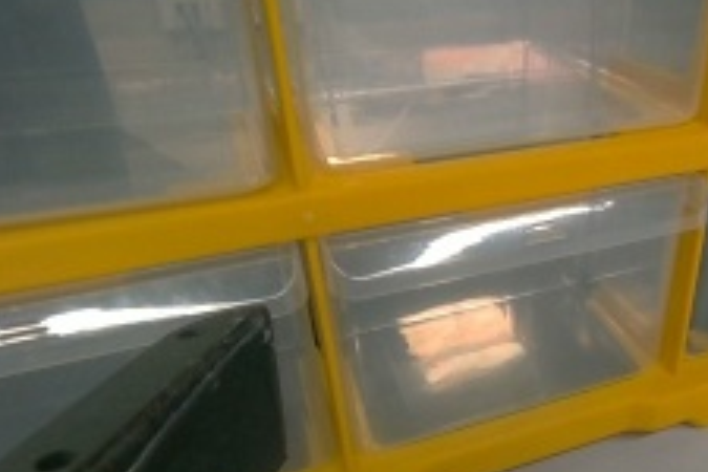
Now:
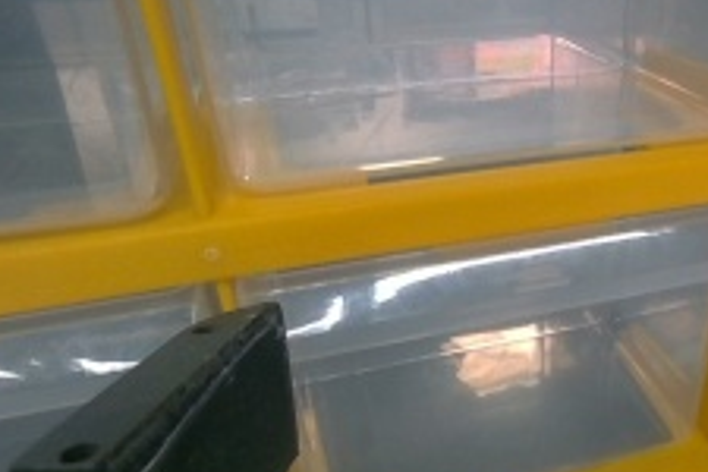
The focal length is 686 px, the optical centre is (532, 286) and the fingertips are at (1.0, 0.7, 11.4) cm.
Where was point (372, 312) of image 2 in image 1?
[420, 261]
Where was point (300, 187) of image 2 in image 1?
[366, 166]
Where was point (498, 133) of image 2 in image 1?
[500, 123]
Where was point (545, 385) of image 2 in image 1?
[539, 327]
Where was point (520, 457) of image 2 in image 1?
[519, 388]
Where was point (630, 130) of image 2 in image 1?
[602, 120]
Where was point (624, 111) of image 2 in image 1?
[595, 106]
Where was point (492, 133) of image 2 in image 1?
[496, 123]
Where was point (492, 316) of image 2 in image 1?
[507, 263]
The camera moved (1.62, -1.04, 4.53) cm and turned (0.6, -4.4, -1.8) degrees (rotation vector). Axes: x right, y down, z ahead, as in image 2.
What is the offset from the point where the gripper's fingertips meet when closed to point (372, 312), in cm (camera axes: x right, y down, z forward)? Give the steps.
Match in image 1: (420, 261)
Lens distortion: small
With the camera's turn undone = (420, 261) rotated by (-0.6, 4.4, 1.8) degrees = (474, 266)
Disparity in x = 474 - 372 = 102 px
Pixels from centre = 474 - 532 = -58 px
Depth = (focal length * move right - pixels from centre * move ahead) / disparity = (686 * 1.62 - (-58) * 4.53) / 102 = (1111.32 - (-262.74)) / 102 = 1374.06 / 102 = 13.5 cm
Right of the camera = (x - centre x) * depth / focal length = (372 - 532) * 13.5 / 686 = -3.1 cm
Down from the camera = (y - centre y) * depth / focal length = (312 - 286) * 13.5 / 686 = 0.5 cm
From the fingertips = (right, down, depth) - fingertips = (-3.1, 0.5, 13.5) - (1.0, 0.7, 11.4) = (-4.1, -0.2, 2.1) cm
Is that point where the fingertips would close? no
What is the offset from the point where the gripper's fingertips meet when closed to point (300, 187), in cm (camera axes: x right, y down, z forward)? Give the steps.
Match in image 1: (366, 166)
Lens distortion: small
With the camera's turn undone = (366, 166) rotated by (-0.6, 4.4, 1.8) degrees = (425, 171)
Disparity in x = 425 - 300 = 125 px
Pixels from centre = 425 - 532 = -107 px
Depth = (focal length * move right - pixels from centre * move ahead) / disparity = (686 * 1.62 - (-107) * 4.53) / 125 = (1111.32 - (-484.71)) / 125 = 1596.03 / 125 = 12.8 cm
Right of the camera = (x - centre x) * depth / focal length = (300 - 532) * 12.8 / 686 = -4.3 cm
Down from the camera = (y - centre y) * depth / focal length = (187 - 286) * 12.8 / 686 = -1.8 cm
From the fingertips = (right, down, depth) - fingertips = (-4.3, -1.8, 12.8) - (1.0, 0.7, 11.4) = (-5.3, -2.5, 1.4) cm
Is that point where the fingertips would close? no
